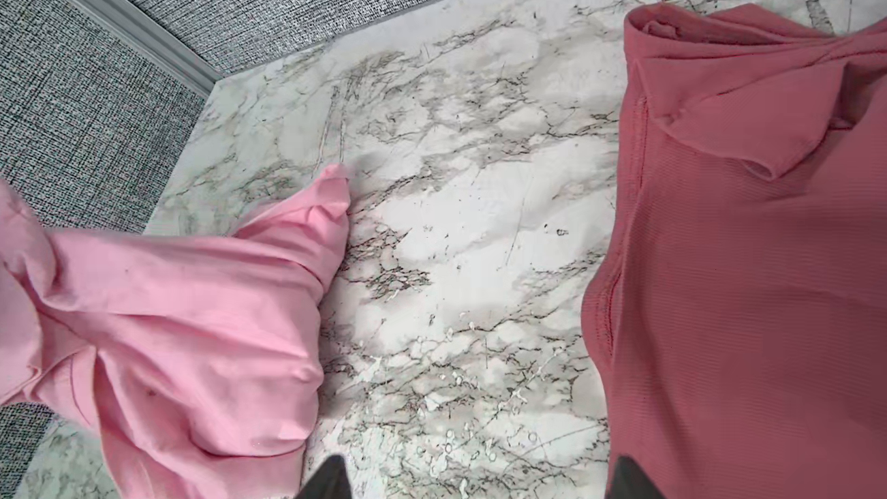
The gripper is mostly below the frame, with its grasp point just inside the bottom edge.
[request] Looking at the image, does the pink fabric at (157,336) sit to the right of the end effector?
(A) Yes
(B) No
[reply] B
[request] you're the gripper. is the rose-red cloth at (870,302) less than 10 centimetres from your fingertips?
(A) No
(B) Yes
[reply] A
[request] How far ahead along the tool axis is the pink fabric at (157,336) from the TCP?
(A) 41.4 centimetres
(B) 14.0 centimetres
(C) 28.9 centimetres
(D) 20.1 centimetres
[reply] D
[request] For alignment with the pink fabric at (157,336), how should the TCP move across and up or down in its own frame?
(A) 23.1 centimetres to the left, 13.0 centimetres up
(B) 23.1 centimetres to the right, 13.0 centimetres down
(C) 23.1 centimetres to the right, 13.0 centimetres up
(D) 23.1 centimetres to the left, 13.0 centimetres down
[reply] D
